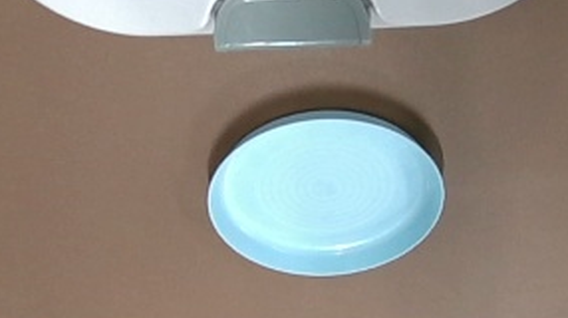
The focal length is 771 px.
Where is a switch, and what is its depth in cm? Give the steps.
Position in the image: (294, 19)
Endpoints: (216, 19), (371, 13)
Apparent size = sqrt((371 - 216)**2 + (19 - 13)**2) = 155 px
Real size ~ 6.3 cm
Depth = focal length * real size / apparent size = 771 * 6.3 / 155 = 31.3 cm
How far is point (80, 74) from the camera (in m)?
0.527
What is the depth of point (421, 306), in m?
0.763
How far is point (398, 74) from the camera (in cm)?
53.5
